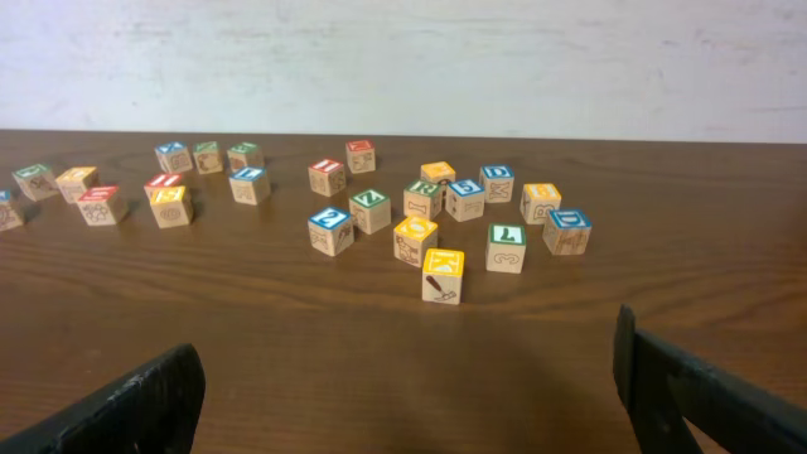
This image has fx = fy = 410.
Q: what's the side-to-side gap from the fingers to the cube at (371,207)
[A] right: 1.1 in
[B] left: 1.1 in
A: B
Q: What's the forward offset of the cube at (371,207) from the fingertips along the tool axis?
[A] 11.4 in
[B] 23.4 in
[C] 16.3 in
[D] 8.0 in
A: A
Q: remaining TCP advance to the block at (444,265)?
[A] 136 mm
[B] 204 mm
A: B
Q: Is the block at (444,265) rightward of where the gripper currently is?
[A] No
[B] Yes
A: B
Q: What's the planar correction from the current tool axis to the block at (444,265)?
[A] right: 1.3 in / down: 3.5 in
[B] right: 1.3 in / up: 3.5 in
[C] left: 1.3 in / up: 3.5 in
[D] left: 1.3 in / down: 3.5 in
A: A
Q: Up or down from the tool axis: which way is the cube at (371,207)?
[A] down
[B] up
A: A
